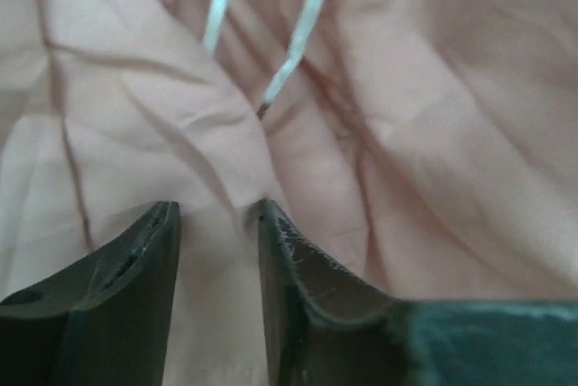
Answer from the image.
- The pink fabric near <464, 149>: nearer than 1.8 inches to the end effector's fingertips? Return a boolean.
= False
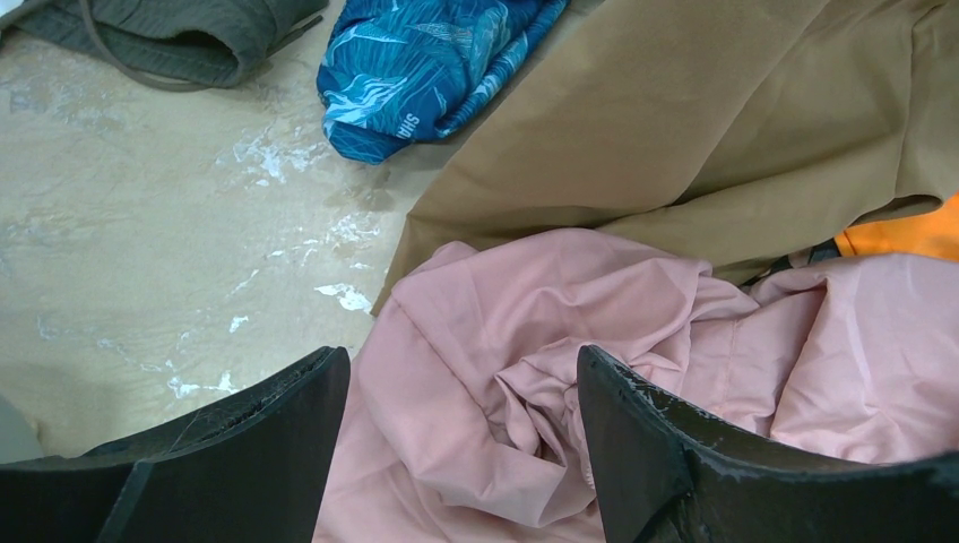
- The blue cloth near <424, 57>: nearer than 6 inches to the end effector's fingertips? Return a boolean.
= False
